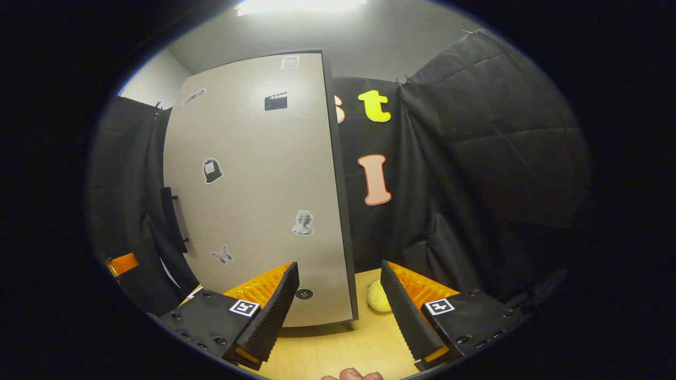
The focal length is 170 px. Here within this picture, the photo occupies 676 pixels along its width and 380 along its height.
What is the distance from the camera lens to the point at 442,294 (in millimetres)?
75

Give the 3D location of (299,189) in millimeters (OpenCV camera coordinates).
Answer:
(-69, -9, 291)

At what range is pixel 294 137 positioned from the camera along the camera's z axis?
10.90 inches

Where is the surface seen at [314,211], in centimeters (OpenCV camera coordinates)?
(-4.4, 3.6, 30.1)

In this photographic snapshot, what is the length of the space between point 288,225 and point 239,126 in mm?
228

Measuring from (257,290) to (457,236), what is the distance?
3.291 ft

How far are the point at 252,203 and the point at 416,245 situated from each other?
3.317 feet

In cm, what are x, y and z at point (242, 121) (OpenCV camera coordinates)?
(-17.7, -15.2, 24.5)

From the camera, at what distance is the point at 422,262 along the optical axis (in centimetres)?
89.4

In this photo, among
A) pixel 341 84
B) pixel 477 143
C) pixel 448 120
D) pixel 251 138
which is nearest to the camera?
pixel 251 138

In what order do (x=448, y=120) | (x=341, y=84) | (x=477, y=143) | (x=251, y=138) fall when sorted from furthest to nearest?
(x=341, y=84) > (x=448, y=120) > (x=477, y=143) > (x=251, y=138)

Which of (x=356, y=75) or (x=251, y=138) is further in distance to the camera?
(x=356, y=75)

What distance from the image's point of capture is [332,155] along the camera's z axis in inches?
11.73

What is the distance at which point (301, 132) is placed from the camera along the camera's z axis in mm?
279

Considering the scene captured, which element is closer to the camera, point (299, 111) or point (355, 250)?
point (299, 111)

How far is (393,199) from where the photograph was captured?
1.00m

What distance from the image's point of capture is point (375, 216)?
37.99 inches

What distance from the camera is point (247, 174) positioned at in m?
0.26

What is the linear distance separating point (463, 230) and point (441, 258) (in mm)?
244

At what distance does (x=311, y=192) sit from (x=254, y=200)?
0.10m

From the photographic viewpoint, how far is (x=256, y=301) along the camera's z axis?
73 millimetres

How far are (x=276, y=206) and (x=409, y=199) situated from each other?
916 millimetres
